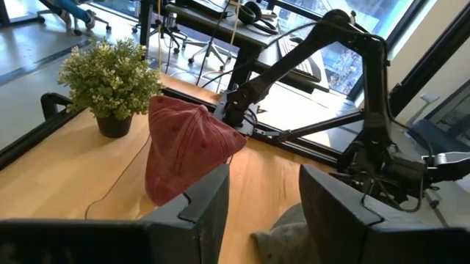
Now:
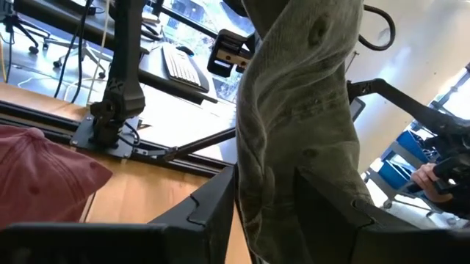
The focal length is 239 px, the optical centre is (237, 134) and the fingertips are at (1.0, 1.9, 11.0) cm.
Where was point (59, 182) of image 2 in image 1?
[216, 143]
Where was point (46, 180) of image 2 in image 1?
[209, 139]
